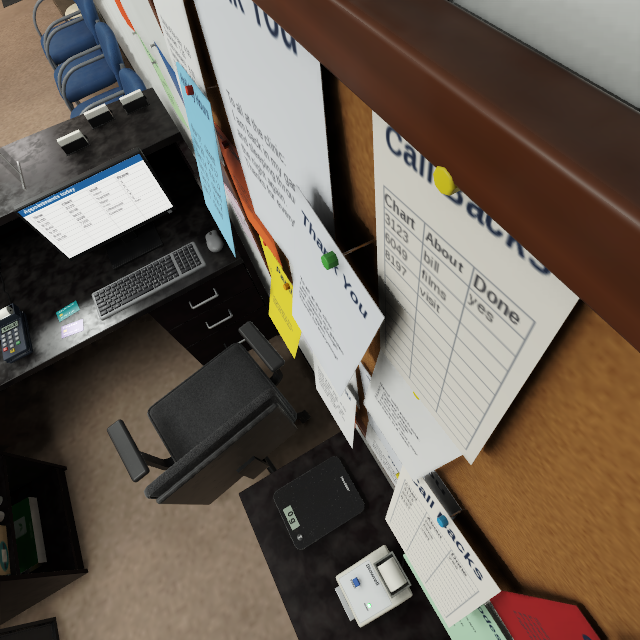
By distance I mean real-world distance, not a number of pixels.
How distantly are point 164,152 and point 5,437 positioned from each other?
67.98 inches

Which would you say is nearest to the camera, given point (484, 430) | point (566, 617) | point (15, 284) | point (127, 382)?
point (484, 430)

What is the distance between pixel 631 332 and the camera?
0.092 meters

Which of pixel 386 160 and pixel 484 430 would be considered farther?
pixel 484 430

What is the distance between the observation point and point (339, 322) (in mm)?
297

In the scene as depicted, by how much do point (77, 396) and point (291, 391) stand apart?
119.7cm

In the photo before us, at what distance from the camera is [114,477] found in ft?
6.597

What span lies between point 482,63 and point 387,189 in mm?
74

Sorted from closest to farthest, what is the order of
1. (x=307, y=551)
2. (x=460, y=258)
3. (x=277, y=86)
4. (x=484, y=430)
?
(x=460, y=258), (x=484, y=430), (x=277, y=86), (x=307, y=551)

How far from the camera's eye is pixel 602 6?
87 millimetres

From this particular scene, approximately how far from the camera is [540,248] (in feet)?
0.342

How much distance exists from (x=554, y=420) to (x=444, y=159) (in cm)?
11.6

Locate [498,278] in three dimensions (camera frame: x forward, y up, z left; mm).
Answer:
(138, 14, -60)

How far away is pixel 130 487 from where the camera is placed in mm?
1976

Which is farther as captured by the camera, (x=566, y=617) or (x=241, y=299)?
(x=241, y=299)

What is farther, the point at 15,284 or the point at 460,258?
the point at 15,284

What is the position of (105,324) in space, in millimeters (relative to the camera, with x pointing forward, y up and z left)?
(1533, -17, 799)

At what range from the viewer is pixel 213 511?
73.61 inches

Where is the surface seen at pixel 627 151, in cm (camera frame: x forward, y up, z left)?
(8.5, 3.5, -6.3)

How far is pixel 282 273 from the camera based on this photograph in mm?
597

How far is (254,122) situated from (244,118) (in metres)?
0.026

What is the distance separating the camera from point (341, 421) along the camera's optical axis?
29.06 inches

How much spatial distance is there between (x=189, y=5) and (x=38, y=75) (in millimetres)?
4928
